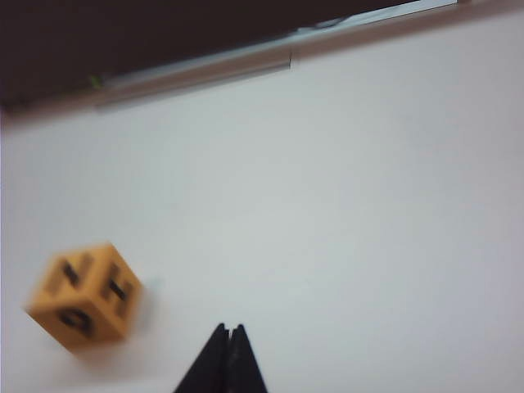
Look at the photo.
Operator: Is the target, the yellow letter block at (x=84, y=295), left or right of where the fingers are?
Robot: left
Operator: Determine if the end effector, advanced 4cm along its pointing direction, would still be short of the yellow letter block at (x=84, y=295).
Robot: yes
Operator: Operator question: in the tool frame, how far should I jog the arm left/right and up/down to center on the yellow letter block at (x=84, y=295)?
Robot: left 11.0cm, down 9.9cm
